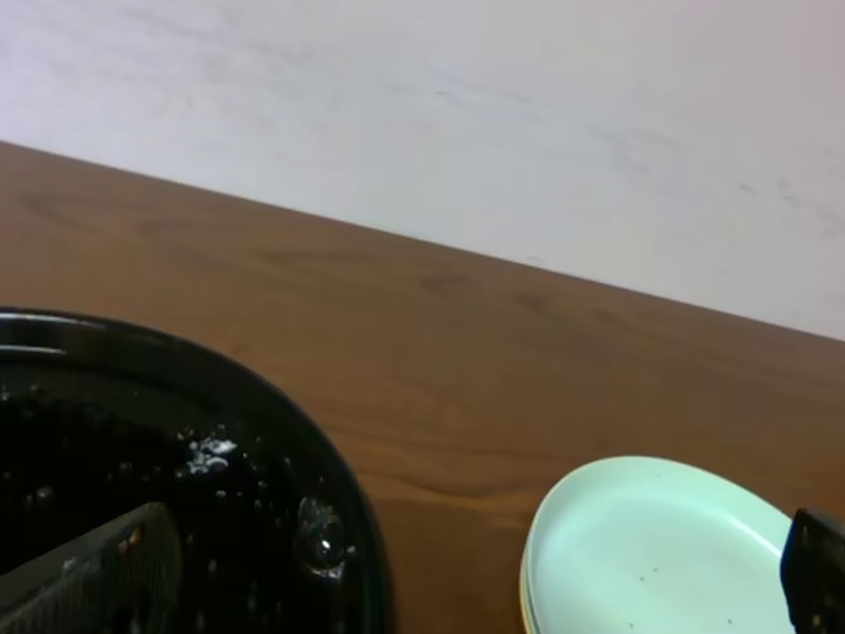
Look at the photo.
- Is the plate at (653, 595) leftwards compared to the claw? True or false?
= False
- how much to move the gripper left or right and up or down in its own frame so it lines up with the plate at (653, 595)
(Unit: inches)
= 3.4 right, 6.5 down
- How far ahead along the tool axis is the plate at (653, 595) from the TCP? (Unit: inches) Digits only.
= 5.8
